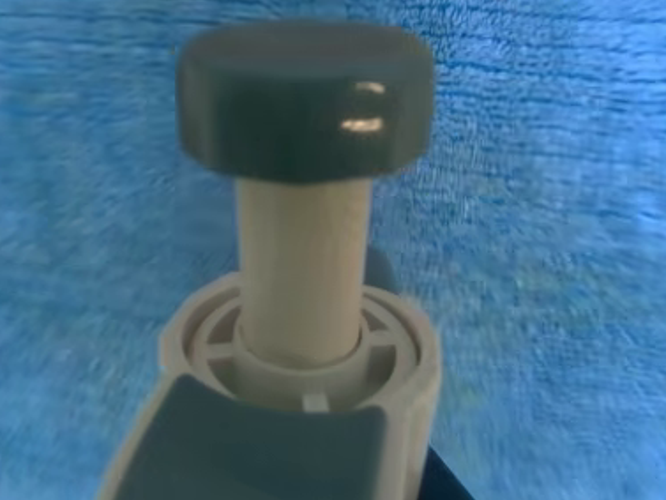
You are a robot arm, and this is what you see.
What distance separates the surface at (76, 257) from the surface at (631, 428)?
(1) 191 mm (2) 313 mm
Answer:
1
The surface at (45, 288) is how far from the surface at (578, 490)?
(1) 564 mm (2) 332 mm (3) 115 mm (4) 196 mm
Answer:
4
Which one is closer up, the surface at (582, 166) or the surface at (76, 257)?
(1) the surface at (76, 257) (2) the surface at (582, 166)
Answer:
2
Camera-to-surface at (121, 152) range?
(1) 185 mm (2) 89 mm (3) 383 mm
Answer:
1
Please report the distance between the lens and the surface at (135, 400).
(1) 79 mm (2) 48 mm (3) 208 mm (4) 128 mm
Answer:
3
